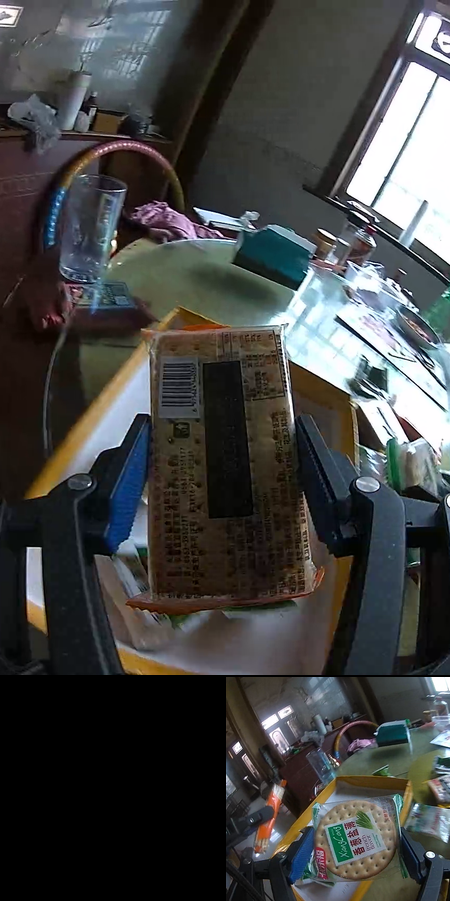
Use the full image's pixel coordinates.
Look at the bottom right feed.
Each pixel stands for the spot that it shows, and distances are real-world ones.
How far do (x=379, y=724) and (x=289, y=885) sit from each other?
2.018 meters

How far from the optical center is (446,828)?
0.147 meters

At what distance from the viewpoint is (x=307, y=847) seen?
0.092 m

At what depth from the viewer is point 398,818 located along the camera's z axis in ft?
0.326

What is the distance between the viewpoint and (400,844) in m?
0.087

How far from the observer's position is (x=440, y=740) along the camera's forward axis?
1.193ft

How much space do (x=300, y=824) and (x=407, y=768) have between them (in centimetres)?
34.2

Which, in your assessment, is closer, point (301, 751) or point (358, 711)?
point (301, 751)

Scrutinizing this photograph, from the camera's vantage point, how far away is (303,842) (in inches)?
3.51

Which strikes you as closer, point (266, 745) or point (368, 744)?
point (368, 744)

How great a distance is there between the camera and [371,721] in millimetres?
1547

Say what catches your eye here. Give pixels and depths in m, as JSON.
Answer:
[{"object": "table", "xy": [388, 894], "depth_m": 0.153}, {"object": "round cracker pack", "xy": [355, 839], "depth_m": 0.097}, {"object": "yellow box", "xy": [408, 798], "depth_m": 0.222}]

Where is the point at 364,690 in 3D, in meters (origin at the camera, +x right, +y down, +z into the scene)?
(0.307, -1.398, 1.416)

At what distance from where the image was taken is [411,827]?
0.197 meters

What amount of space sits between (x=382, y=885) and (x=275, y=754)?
4.345ft

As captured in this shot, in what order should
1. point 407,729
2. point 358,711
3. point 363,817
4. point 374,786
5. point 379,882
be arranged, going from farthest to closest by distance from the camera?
point 358,711, point 407,729, point 374,786, point 379,882, point 363,817

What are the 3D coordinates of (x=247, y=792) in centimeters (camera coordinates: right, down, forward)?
(-323.7, 8.9, 379.4)

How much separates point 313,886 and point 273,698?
1.625 m
